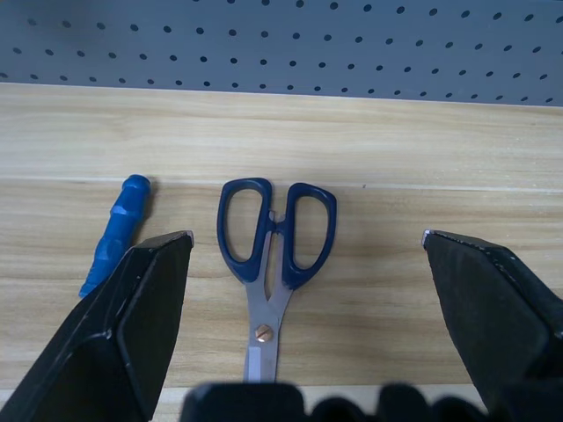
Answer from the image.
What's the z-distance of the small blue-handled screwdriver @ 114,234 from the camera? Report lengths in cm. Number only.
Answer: 21.7
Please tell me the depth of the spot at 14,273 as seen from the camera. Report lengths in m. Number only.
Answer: 0.216
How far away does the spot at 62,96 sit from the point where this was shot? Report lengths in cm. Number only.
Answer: 29.8
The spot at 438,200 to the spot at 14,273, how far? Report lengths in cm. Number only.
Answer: 29.2
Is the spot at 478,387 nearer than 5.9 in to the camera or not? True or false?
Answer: True.
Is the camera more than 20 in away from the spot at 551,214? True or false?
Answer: False.
